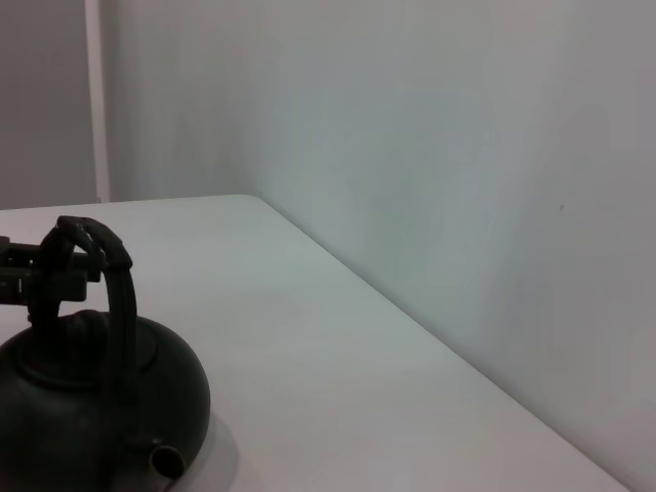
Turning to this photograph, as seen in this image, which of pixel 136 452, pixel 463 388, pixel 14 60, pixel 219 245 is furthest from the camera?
pixel 14 60

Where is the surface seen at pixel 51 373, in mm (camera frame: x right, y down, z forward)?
(-141, 63, 311)

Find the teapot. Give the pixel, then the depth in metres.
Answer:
[91,400], 0.308 metres

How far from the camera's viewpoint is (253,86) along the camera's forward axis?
0.779m

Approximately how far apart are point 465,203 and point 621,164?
0.442 feet

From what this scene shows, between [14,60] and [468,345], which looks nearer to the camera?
[468,345]

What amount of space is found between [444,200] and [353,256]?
157 mm

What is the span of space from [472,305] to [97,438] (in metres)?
0.302

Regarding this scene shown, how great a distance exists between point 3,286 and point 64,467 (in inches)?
3.79

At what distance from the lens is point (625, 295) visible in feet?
1.260

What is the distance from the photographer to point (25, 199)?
55.86 inches

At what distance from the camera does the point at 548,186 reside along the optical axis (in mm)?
420

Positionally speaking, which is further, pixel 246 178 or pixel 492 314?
pixel 246 178

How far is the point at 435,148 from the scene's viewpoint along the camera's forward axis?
509 millimetres

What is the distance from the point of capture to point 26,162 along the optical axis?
4.559 feet

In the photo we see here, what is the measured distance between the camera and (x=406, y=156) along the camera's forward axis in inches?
21.35

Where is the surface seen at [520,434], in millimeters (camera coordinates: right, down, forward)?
(129, 130, 437)

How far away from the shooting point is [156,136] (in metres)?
1.154

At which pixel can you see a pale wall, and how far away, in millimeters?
(431,155), 514 millimeters
